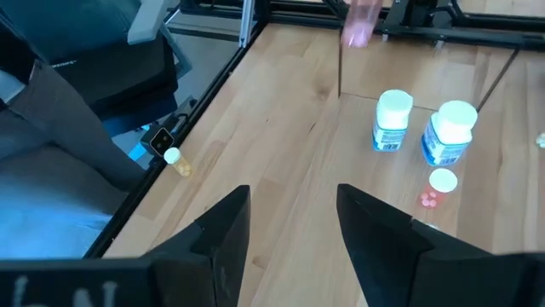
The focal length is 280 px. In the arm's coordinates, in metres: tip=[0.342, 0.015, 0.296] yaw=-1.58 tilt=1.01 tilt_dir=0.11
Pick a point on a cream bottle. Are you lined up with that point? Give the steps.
Cream bottle: pixel (174, 159)
Going straight down, the gripper lands at: (320, 306)
Gap right in the image ≈ -0.215 m
Gap up in the image ≈ 0.209 m
Image right, in the arm's axes = (cos(yaw), sin(yaw)) = (cos(-1.58), sin(-1.58)) = (-0.009, -1.000)
Image up, in the arm's axes = (-sin(yaw), cos(yaw)) = (1.000, -0.009)
Move = gap right · image right + gap up · image up = -0.215 · (-0.009, -1.000) + 0.209 · (1.000, -0.009) = (0.211, 0.213) m
Target = tip + move = (0.342, 0.015) + (0.211, 0.213) = (0.553, 0.228) m
Distance to move = √(0.211² + 0.213²) = 0.300 m
Lined up (within 0.02 m)? 0.300 ≥ 0.02, so no
